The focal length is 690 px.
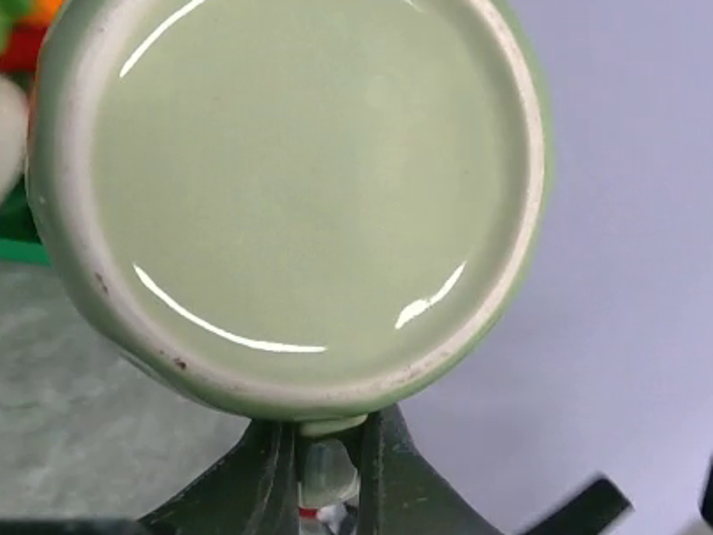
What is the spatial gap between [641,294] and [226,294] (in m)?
0.658

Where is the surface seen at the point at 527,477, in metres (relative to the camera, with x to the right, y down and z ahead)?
(0.196, 0.242, 0.772)

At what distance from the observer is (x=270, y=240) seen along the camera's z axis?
0.328 feet

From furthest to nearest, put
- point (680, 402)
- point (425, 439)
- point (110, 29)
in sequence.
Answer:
1. point (425, 439)
2. point (680, 402)
3. point (110, 29)

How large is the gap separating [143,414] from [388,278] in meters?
0.491

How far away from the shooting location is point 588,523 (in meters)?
0.312

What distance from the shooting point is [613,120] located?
659mm

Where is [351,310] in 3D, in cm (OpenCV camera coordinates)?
(-0.1, 0.7, 10.3)

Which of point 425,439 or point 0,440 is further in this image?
point 425,439

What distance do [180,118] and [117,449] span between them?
0.479m

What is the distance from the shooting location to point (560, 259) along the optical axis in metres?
0.705

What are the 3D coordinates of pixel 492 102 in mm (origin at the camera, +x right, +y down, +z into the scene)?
(21, -25, 107)

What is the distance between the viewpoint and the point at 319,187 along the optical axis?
3.99 inches

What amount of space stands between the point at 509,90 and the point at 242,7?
41 mm

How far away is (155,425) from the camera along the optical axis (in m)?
0.559

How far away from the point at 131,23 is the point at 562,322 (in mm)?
678

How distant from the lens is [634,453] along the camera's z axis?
0.719 metres

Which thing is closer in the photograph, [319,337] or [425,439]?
[319,337]

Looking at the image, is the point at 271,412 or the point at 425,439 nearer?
the point at 271,412

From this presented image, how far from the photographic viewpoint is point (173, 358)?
9.6cm

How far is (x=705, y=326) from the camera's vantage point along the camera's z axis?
0.667 metres

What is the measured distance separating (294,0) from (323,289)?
1.60 inches

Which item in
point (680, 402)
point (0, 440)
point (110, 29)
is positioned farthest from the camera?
point (680, 402)
